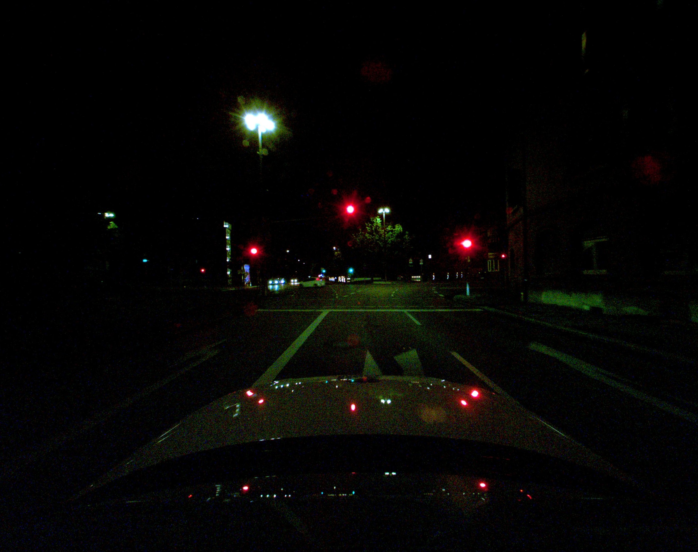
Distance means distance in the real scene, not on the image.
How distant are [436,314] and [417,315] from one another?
0.80m

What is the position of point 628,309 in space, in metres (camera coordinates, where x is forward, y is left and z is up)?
(7.35, -7.99, -0.94)

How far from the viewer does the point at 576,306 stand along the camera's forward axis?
8.89 meters

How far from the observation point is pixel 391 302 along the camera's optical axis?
47.9ft

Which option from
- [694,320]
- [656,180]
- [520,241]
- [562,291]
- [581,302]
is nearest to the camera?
[694,320]

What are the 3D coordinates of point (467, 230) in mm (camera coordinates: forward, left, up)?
(16360, -7456, 2833)

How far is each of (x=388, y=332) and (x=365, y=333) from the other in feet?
2.07

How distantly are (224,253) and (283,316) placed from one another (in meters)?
73.2

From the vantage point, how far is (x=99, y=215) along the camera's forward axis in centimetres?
1975

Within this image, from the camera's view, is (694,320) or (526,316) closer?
(694,320)

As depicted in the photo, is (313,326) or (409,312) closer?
(313,326)

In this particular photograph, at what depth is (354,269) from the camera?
219 ft

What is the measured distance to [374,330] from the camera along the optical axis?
287 inches

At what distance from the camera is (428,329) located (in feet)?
23.7

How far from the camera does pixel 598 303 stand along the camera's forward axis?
824 cm

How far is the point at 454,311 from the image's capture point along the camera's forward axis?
10574 millimetres

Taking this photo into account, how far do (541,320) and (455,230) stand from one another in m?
9.73

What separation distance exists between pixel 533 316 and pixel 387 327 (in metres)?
4.75

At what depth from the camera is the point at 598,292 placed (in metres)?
8.23

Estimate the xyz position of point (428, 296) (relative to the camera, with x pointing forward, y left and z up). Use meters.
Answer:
(17.61, -5.38, -1.35)

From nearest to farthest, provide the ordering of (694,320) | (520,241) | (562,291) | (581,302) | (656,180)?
(694,320) → (656,180) → (581,302) → (562,291) → (520,241)

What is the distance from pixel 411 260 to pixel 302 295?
1132 inches

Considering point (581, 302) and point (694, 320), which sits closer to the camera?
point (694, 320)
